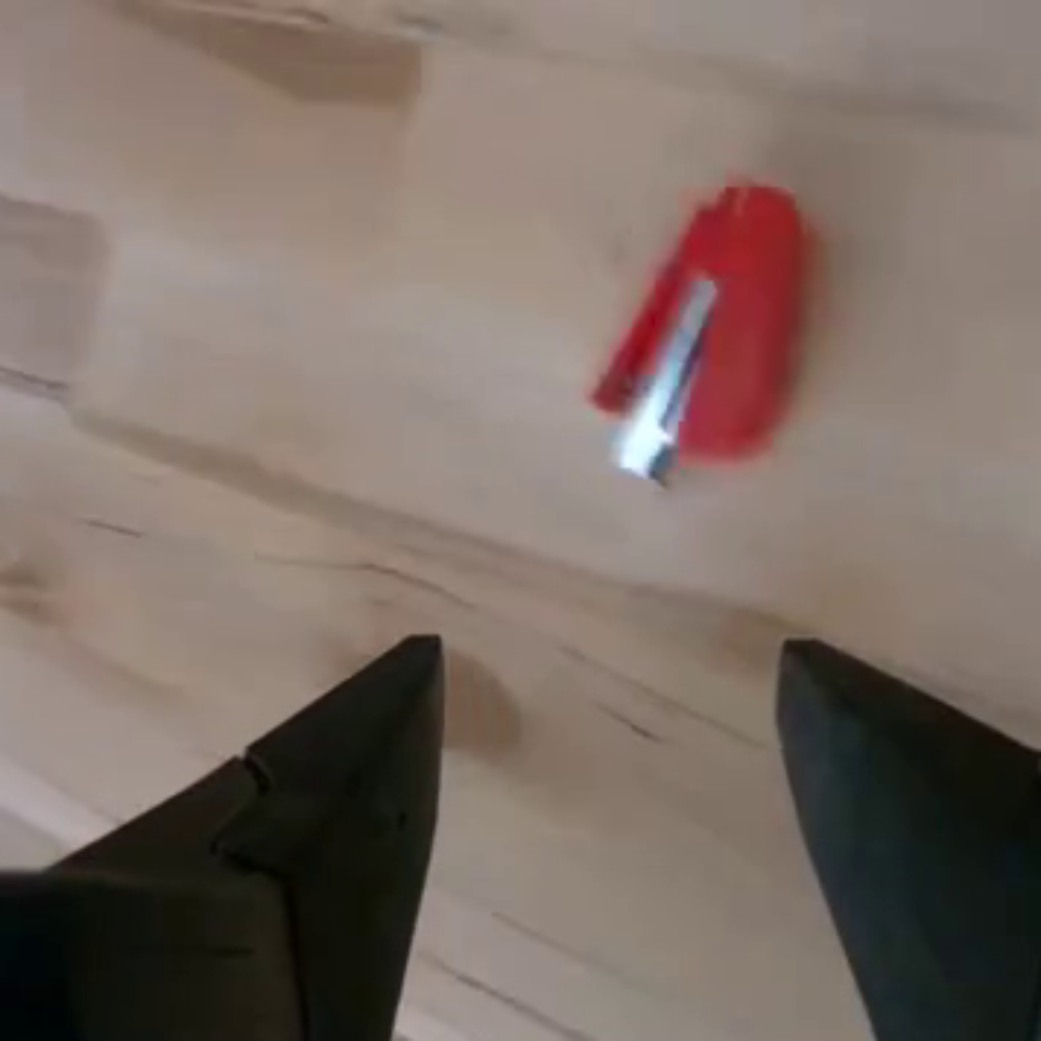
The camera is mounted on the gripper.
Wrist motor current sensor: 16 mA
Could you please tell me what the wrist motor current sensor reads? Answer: The wrist motor current sensor reads 16 mA.
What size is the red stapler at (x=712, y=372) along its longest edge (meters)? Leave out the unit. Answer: 0.046
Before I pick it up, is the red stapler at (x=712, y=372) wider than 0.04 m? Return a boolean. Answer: false
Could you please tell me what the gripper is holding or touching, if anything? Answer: Nothing; it's empty.
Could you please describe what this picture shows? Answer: A small red stapler with a shiny metal part lies on a light wooden surface, with two dark gripper fingers reaching in from the bottom of the view.
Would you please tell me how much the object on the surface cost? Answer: I can't tell from the photo.
